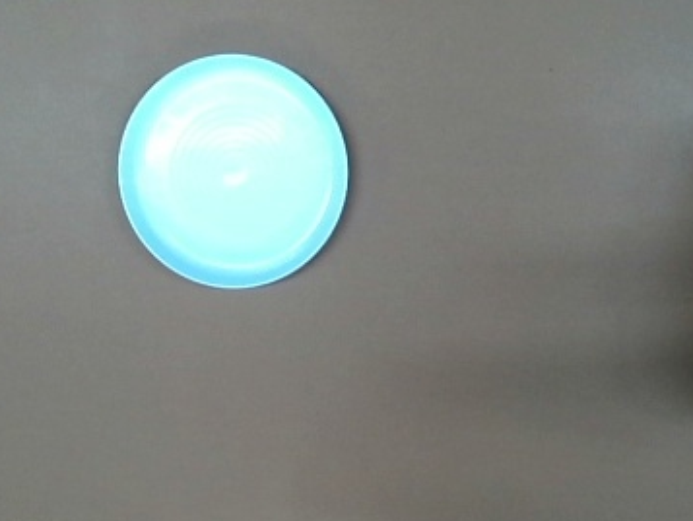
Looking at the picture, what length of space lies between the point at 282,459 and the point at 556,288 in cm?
27.3

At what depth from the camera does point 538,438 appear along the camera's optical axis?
63.7 centimetres

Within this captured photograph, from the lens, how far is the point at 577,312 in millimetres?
625

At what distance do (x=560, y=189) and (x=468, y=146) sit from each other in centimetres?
8.1

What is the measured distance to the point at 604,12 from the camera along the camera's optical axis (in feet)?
1.966

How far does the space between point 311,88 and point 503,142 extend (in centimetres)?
16.0

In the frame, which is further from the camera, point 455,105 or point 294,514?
point 294,514

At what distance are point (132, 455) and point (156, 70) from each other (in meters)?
0.328

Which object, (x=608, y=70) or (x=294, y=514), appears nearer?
(x=608, y=70)

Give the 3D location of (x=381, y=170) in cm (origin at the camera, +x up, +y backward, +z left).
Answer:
(7.3, -61.6, -2.8)

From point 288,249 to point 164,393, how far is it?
0.167 meters

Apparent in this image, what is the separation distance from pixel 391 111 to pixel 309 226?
11.3 cm

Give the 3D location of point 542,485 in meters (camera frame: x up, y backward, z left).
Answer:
(-0.192, -0.641, -0.167)

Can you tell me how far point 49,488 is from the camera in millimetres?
652

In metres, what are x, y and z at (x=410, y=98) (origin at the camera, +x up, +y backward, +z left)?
(0.129, -0.610, -0.051)

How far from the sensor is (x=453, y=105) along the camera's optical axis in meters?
0.610

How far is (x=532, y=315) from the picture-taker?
62.6 centimetres

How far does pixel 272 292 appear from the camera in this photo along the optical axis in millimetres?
629

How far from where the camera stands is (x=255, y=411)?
0.640m

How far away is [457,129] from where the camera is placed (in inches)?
24.07
